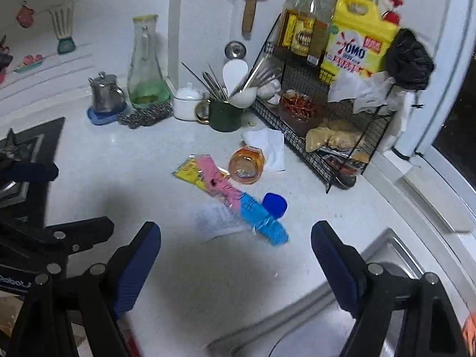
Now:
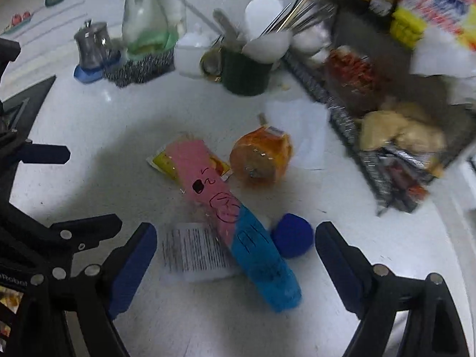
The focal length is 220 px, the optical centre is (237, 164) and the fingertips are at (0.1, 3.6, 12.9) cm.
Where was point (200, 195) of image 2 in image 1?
[215, 187]
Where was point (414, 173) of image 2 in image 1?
[344, 161]
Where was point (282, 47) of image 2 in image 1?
[252, 97]
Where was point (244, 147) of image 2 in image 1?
[237, 158]
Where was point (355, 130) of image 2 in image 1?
[302, 144]
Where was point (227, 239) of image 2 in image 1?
[237, 209]
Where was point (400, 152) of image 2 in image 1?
[332, 150]
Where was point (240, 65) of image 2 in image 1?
[223, 110]
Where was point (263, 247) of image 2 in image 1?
[260, 207]
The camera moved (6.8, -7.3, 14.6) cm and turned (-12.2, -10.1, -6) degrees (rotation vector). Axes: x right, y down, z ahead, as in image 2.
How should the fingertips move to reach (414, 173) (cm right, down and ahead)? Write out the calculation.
In image 1: (344, 161)
Lens distortion: large, but it mostly cancels out here
Without the rotation = (344, 161) rotated by (12.2, 10.1, 6) degrees = (403, 125)
Disparity in y = 125 - 173 = -48 px
Pixels from centre = 125 - 164 = -39 px
Depth = (focal length * move down - pixels from centre * move ahead) / disparity = (220 * (-7.3) - (-39) * 14.6) / (-48) = (-1606 - (-569.4)) / (-48) = -1036.6 / (-48) = 21.6 cm
Right of the camera ≈ 23.0 cm
Down from the camera ≈ 1.2 cm
Offset = (right, down, depth) - fingertips = (23.0, 1.2, 21.6) - (0.1, 3.6, 12.9) = (22.9, -2.4, 8.7) cm
Between the fingers? no
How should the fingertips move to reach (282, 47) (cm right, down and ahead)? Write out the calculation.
In image 1: (252, 97)
Lens distortion: too large to triangulate
Depth by eye ≈ 25.1 cm
Right of the camera ≈ 5.8 cm
Down from the camera ≈ -15.1 cm
Offset = (right, down, depth) - fingertips = (5.8, -15.1, 25.1) - (0.1, 3.6, 12.9) = (5.7, -18.7, 12.2) cm
Between the fingers? no
